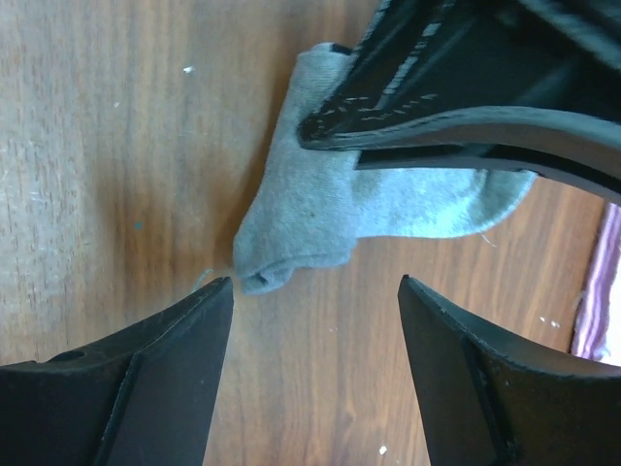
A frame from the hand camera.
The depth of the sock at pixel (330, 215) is 146 millimeters.
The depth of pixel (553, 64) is 88 millimeters.
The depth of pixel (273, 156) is 158 millimeters.
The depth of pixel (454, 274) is 246 millimeters.
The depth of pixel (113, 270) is 154 millimeters.
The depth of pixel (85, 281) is 151 millimeters.
